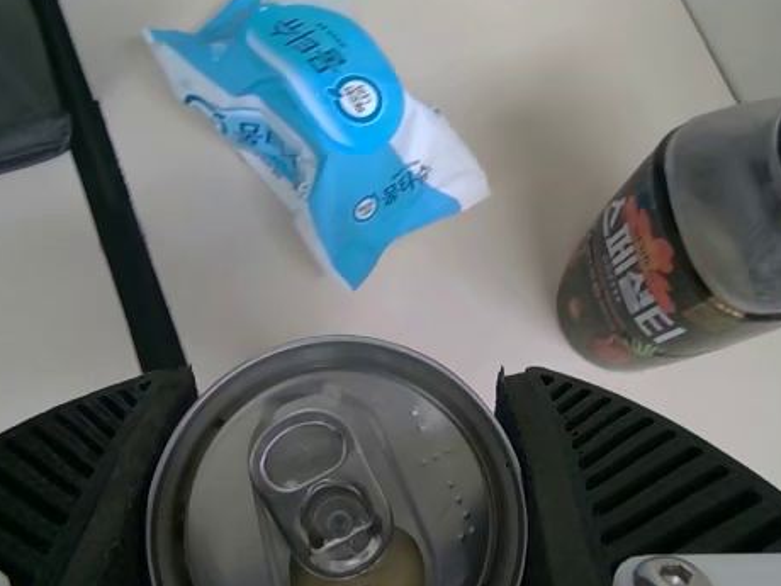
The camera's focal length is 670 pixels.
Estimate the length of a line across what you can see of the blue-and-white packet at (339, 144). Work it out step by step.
Real size ≈ 12.8 cm
Edge pixels: (230, 2), (406, 231)
Apparent size = √((406 − 230)² + (231 − 2)²) = 289 px
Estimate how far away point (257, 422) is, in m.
0.099
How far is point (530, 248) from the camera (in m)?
0.312
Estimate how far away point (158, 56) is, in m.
0.279
